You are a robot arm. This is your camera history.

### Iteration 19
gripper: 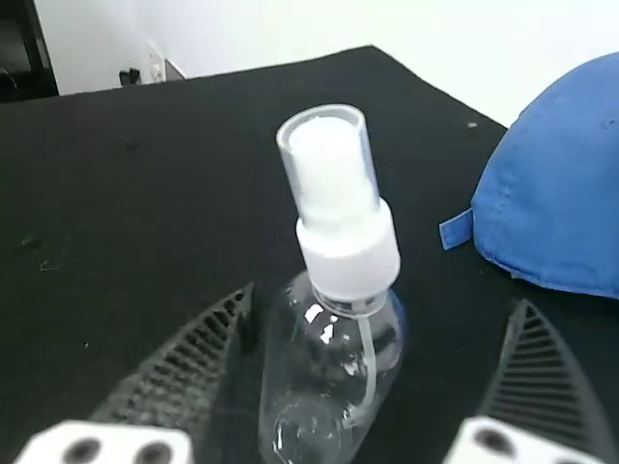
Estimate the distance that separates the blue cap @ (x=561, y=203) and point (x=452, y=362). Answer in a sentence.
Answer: It's about 104 millimetres.
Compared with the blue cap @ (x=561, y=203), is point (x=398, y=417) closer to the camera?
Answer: yes
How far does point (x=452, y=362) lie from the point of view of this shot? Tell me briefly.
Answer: About 213 millimetres.

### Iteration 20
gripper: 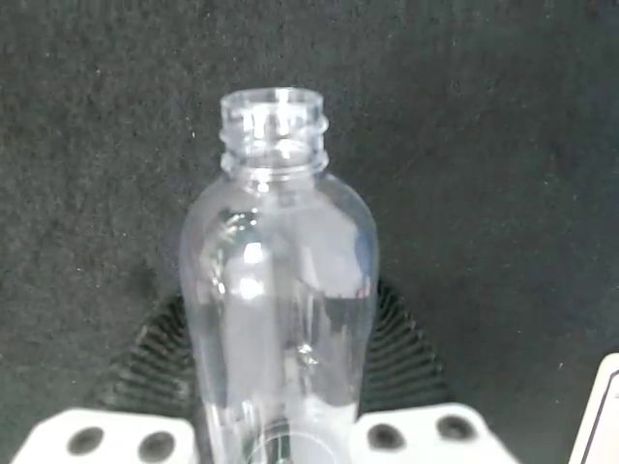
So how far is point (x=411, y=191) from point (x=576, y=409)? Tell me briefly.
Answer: Just about 141 millimetres.
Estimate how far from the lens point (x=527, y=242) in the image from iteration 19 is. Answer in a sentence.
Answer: I'd estimate 246 millimetres.
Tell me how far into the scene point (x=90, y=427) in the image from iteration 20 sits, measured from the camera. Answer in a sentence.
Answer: The depth is 77 millimetres.
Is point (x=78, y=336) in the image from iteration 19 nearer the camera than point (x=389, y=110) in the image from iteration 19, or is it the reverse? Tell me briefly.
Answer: Point (x=78, y=336) in the image from iteration 19.
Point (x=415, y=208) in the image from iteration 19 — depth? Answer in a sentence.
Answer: That's 303 millimetres.
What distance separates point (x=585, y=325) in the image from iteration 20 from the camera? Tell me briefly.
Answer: About 204 millimetres.
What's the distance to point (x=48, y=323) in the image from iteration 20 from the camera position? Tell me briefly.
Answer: Somewhere near 186 millimetres.
